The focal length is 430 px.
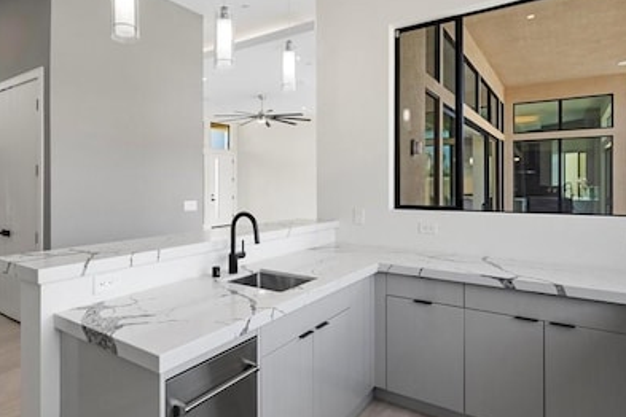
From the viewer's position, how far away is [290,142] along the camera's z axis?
11293 mm

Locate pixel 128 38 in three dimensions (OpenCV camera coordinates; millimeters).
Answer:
(-901, -827, 1931)

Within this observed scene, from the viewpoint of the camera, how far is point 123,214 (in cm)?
412

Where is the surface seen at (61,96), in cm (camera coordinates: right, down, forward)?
(-224, -100, 352)

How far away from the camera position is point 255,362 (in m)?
1.66

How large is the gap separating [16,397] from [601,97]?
15.1ft

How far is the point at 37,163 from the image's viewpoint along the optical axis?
143 inches

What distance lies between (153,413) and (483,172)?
329 centimetres

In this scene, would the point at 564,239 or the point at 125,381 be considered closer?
the point at 125,381

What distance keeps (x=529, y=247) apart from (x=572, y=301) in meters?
0.64

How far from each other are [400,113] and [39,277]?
2.67 metres

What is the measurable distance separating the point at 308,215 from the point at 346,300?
29.2 feet

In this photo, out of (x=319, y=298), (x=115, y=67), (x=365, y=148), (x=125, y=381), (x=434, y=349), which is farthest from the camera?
(x=115, y=67)

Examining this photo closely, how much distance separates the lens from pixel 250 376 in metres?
1.63

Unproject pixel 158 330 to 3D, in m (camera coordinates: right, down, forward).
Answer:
(-0.54, 0.41, 1.45)

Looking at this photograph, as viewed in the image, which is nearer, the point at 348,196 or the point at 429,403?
the point at 429,403

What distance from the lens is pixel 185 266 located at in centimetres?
211

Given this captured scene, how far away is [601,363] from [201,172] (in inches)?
161

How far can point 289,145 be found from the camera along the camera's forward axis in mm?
11319

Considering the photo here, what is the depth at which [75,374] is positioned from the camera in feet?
5.14

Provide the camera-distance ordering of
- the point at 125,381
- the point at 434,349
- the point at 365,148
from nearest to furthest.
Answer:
the point at 125,381 → the point at 434,349 → the point at 365,148

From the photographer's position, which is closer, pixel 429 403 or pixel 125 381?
pixel 125 381

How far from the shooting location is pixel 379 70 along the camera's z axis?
323 cm
